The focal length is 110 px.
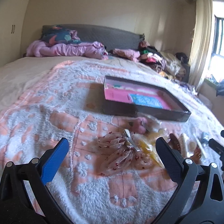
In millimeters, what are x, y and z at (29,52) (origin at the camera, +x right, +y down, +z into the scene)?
(-1189, -848, 986)

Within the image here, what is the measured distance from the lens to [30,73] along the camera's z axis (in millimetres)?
446

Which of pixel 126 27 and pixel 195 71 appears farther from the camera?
pixel 126 27

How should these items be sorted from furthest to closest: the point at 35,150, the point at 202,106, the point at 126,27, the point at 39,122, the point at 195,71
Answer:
the point at 126,27
the point at 195,71
the point at 202,106
the point at 39,122
the point at 35,150

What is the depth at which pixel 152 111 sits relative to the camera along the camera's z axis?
27.0 cm

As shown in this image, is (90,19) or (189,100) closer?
(189,100)

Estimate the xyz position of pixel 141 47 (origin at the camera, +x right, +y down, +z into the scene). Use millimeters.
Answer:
(580, -1269, 1766)

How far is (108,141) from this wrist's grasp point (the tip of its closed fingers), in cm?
4.4

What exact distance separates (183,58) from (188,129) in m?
2.189

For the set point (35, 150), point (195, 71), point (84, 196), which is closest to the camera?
point (84, 196)

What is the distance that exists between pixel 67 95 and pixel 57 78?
19.4 cm

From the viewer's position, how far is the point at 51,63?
72.0cm

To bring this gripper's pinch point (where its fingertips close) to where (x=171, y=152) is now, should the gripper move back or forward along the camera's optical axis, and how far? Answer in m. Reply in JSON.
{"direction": "back", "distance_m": 0.055}

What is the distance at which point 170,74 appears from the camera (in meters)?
1.596

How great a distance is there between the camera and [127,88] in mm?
444

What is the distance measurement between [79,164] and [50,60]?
102.3cm

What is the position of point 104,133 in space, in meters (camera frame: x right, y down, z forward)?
(-0.015, 0.043, 0.206)

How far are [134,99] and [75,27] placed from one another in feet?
6.948

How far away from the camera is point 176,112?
27.9cm

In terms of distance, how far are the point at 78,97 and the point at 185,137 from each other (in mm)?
314

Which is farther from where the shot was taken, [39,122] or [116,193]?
[39,122]

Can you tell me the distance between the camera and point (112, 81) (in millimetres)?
443

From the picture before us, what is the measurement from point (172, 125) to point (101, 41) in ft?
6.672

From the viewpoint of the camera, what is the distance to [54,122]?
0.196 m

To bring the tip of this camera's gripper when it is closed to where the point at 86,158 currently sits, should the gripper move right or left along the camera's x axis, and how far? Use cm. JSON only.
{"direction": "left", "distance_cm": 4.0}

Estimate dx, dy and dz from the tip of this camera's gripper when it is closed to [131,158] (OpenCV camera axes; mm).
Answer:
(31, 42, 24)

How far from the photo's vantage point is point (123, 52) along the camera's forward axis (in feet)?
5.160
